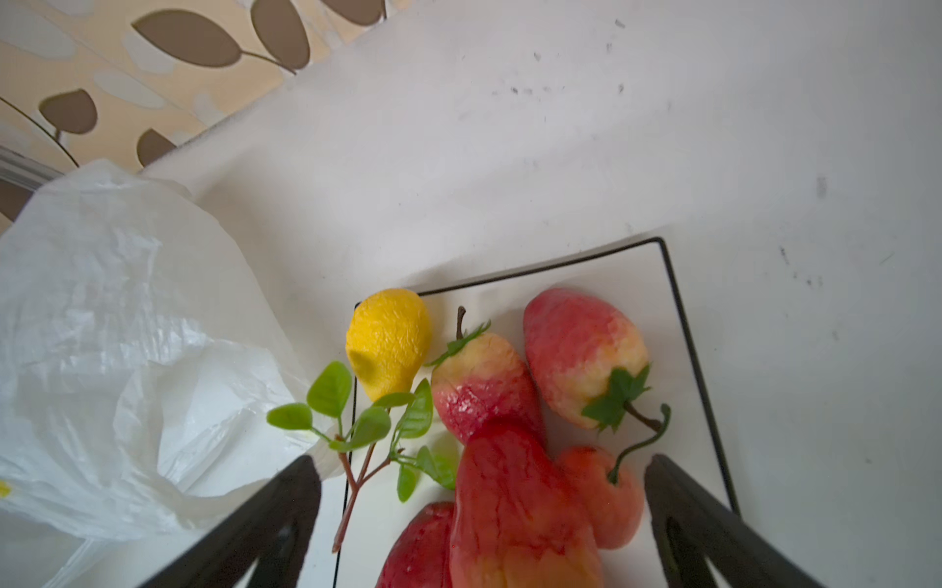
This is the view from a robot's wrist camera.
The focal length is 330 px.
Q: For a two-finger grasp, how wide is the yellow lemon at (387, 341), in cm? Answer in a sentence.
A: The estimated width of the yellow lemon at (387, 341) is 5.1 cm.
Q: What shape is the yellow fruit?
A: Oval, like an egg
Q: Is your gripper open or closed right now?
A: My gripper is open.
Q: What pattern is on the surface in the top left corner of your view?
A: Leaf shapes with thin stems
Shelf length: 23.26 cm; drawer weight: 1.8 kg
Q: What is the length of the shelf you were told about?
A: 23.26 cm
